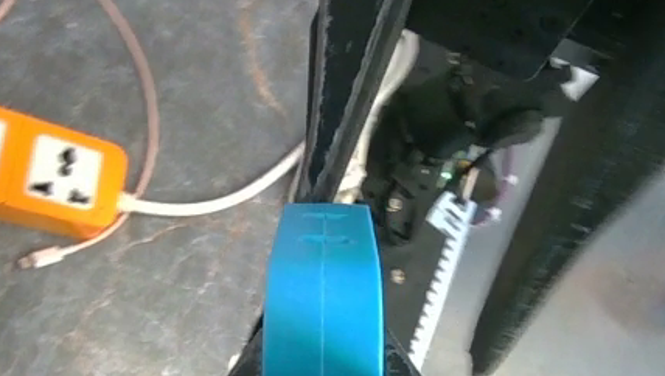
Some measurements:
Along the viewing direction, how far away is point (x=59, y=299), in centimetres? 36.1
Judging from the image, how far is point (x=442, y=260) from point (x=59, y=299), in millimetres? 299
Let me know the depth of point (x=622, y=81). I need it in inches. 5.4
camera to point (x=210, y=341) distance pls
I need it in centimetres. 40.6
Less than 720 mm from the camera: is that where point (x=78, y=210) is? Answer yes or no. Yes
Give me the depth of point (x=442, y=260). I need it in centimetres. 54.3
